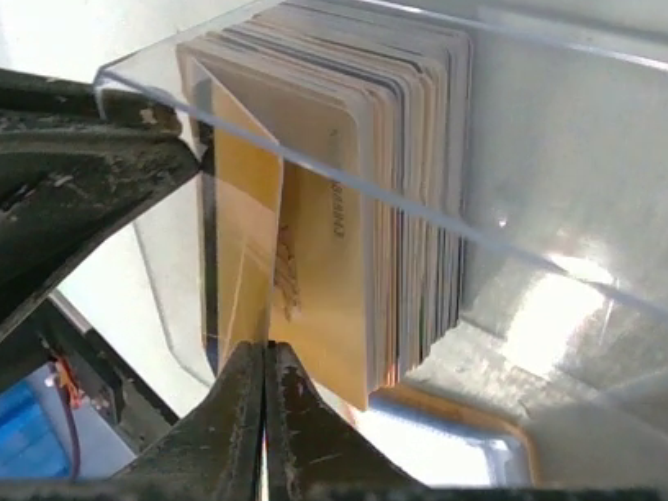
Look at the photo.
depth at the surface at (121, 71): 15.1 cm
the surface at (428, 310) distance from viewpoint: 18.1 cm
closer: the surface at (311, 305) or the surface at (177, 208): the surface at (311, 305)
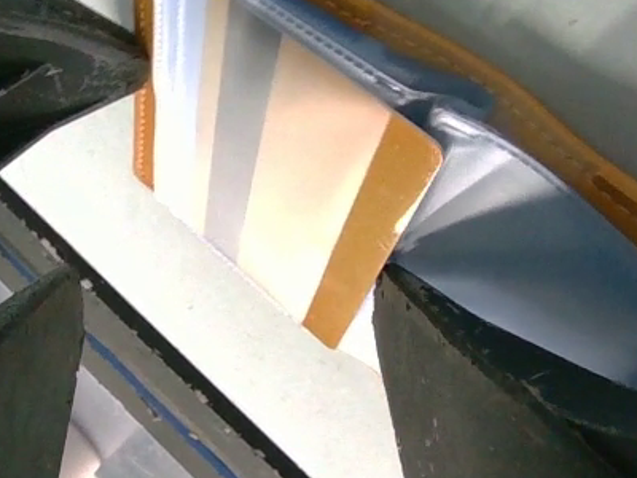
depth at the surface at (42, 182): 27.6 cm
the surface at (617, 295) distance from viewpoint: 12.0 cm
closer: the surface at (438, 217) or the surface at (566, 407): the surface at (566, 407)
